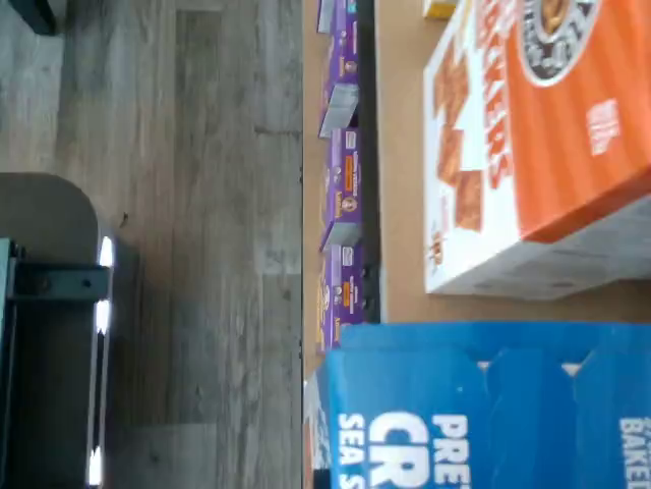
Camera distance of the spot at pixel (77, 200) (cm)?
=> I'd estimate 72.4 centimetres.
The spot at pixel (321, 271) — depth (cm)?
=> 93.0 centimetres or so.
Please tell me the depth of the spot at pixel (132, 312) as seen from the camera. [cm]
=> It's 103.1 centimetres away.
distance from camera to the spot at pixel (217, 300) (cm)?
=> Maybe 105.2 centimetres.
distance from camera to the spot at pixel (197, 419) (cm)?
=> 100.5 centimetres.
